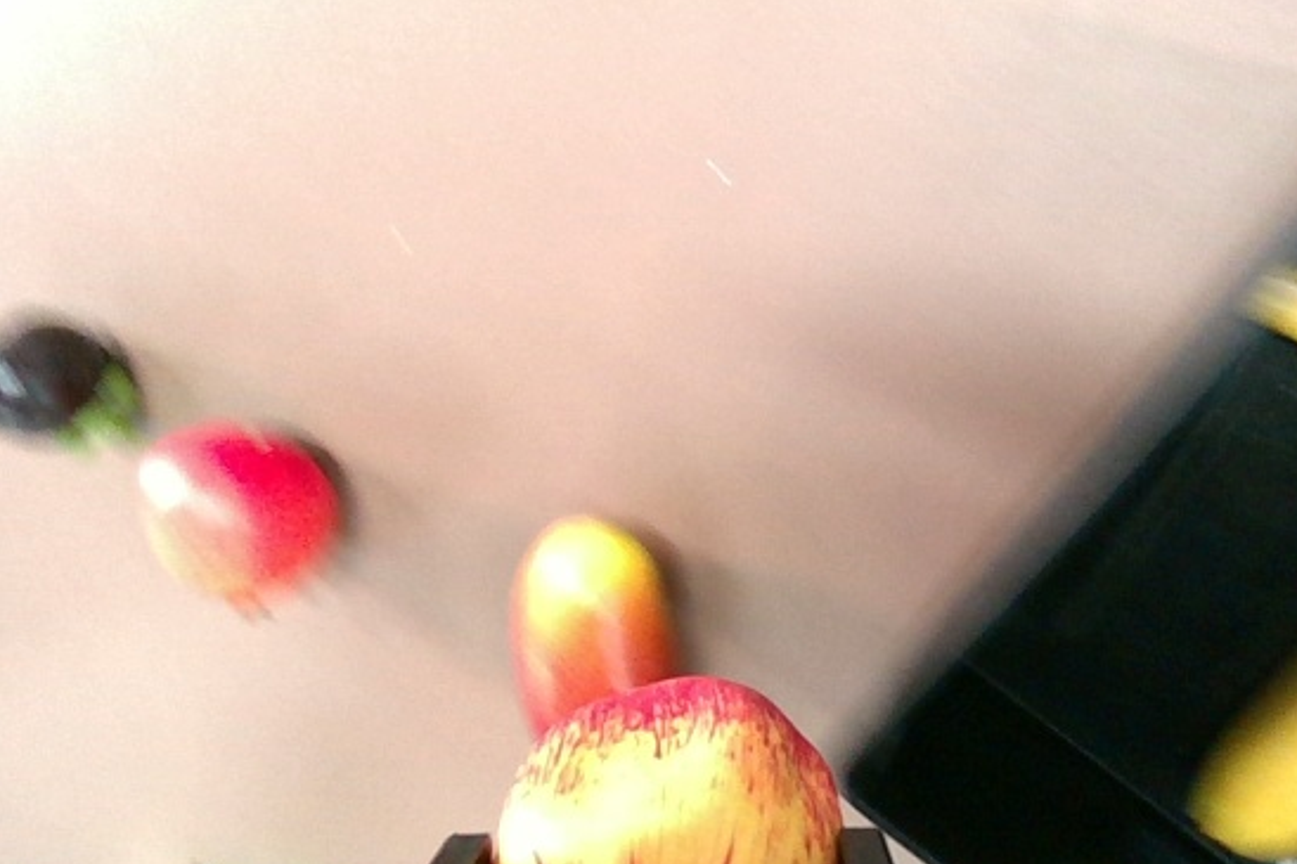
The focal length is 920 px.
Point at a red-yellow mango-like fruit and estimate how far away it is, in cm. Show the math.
Location: (592, 619)
Endpoints: (512, 636), (667, 594)
Span in the image = √((667 − 512)² + (636 − 594)²) = 161 px
Physical span ≈ 6.7 cm
Depth = focal length × physical span / span in the image = 920 × 6.7 / 161 = 38.3 cm
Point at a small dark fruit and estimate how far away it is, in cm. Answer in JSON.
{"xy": [53, 379], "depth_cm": 42.5}
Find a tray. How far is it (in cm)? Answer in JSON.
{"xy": [1097, 765], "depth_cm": 34.5}
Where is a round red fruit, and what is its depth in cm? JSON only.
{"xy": [240, 514], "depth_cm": 38.7}
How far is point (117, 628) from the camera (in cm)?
54.6
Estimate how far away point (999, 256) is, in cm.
29.8
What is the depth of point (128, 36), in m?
0.39
